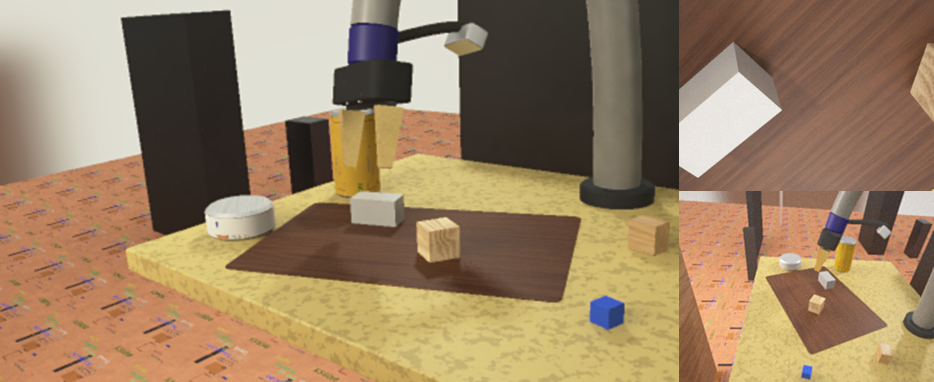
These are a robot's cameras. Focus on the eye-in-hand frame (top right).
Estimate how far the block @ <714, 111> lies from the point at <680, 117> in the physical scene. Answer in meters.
~0.018 meters
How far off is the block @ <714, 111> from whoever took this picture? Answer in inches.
~7.8 inches
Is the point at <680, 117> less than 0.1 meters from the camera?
no
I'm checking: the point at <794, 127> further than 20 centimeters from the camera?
yes
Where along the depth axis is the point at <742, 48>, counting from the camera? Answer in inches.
~8.7 inches
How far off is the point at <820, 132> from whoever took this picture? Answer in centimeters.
~26.3 centimeters
